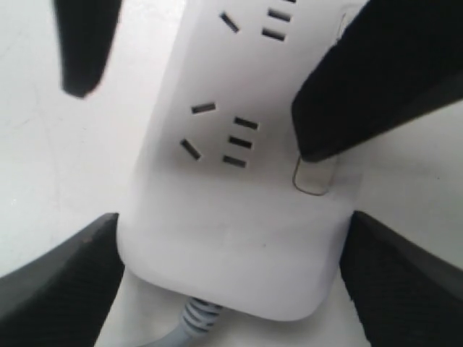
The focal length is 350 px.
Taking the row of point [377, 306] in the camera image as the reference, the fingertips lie above it.
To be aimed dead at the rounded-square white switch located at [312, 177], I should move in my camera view up.
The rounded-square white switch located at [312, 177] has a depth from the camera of 10.9 cm.
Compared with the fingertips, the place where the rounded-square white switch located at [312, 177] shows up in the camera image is higher.
